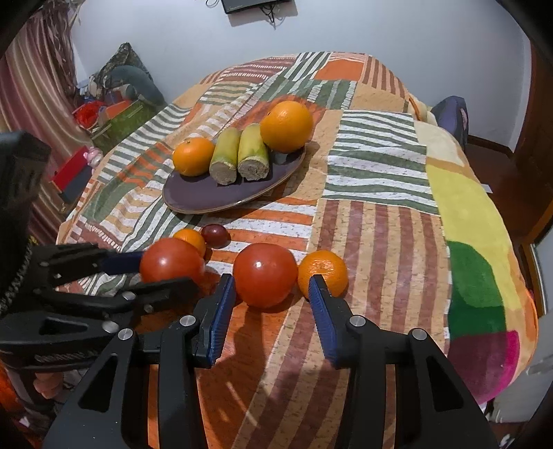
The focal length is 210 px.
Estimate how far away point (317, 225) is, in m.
0.184
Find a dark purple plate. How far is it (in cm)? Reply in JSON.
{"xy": [185, 193], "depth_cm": 25.9}
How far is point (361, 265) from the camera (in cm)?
15.7
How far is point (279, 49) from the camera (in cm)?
97.2
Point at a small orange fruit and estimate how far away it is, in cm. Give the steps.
Position in the image: (323, 262)
Opposite edges: (298, 274), (347, 272)
Size in the image = √((347 - 298)² + (274 - 272)²) = 49 px
Actual size ≈ 3.4 cm
Depth = focal length × actual size / size in the image = 210 × 3.4 / 49 = 14.6 cm
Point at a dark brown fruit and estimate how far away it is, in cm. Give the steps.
Position in the image: (216, 236)
Opposite edges: (210, 224), (221, 247)
Size in the image = √((221 - 210)² + (247 - 224)²) = 25 px
Actual size ≈ 2.4 cm
Depth = focal length × actual size / size in the image = 210 × 2.4 / 25 = 20.2 cm
